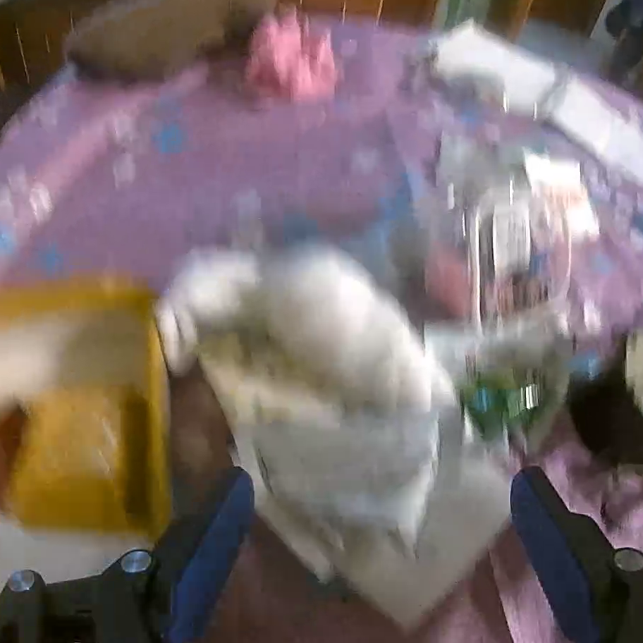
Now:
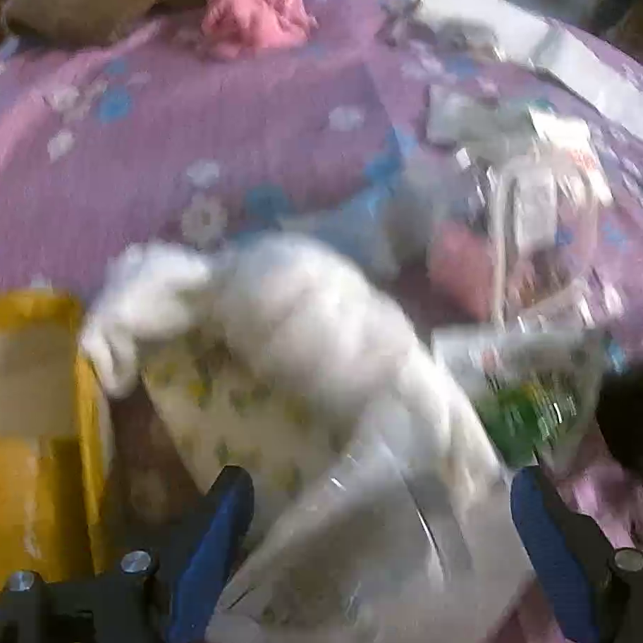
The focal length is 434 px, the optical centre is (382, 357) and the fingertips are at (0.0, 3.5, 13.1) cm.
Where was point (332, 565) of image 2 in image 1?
[337, 512]
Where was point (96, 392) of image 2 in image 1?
[161, 363]
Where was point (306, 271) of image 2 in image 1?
[328, 279]
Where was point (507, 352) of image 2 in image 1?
[486, 349]
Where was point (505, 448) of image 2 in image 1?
[481, 422]
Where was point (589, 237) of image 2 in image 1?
[566, 261]
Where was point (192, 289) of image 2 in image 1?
[241, 288]
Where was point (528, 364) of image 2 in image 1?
[504, 360]
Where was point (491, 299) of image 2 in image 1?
[471, 307]
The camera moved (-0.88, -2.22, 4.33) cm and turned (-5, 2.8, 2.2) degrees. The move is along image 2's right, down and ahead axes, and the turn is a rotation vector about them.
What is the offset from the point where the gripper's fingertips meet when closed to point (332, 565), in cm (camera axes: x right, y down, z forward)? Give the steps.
In image 1: (337, 512)
Lens distortion: too large to triangulate
Estimated depth ≈ 11.4 cm
Right of the camera ≈ -1.5 cm
Down from the camera ≈ 6.0 cm
Offset = (right, down, depth) - fingertips = (-1.5, 6.0, 11.4) - (0.0, 3.5, 13.1) = (-1.5, 2.5, -1.7) cm
Between the fingers? no
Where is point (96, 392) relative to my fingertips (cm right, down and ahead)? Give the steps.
In image 1: (161, 363)
Lens distortion: too large to triangulate
Estimated depth ≈ 11.9 cm
Right of the camera ≈ -9.3 cm
Down from the camera ≈ 1.2 cm
Offset = (right, down, depth) - fingertips = (-9.3, 1.2, 11.9) - (0.0, 3.5, 13.1) = (-9.3, -2.3, -1.2) cm
Between the fingers? no
